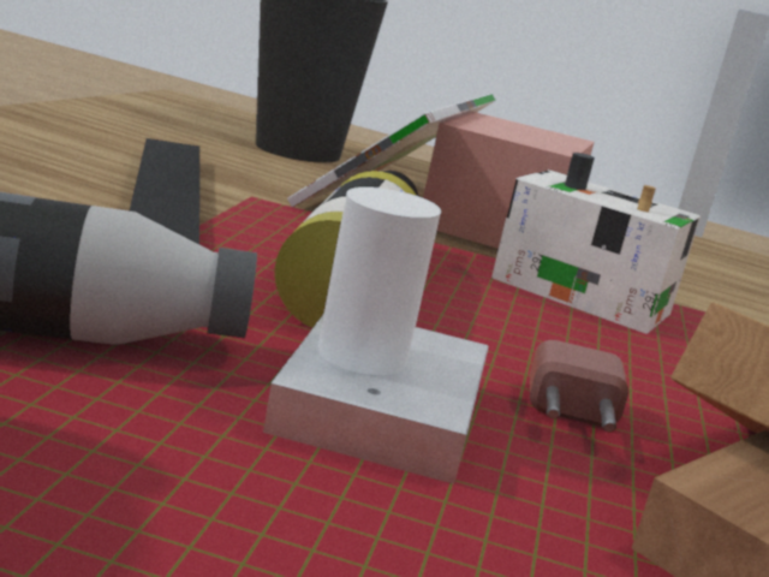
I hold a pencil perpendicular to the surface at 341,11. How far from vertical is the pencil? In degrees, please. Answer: 83 deg.
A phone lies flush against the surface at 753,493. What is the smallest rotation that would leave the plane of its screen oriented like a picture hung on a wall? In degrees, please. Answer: 90 deg.
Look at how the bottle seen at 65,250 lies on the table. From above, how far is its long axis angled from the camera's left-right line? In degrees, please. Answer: 7 deg.
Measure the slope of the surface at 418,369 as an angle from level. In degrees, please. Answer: 0 deg.
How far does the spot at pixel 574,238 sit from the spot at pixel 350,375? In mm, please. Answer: 193 mm.
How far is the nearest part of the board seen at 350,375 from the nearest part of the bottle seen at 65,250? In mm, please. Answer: 19 mm.
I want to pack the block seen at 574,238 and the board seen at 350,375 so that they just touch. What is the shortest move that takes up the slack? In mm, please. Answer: 127 mm.
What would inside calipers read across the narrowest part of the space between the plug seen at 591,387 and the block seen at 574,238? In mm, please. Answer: 94 mm.
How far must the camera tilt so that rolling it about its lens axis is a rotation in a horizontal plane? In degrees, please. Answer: 71 deg.
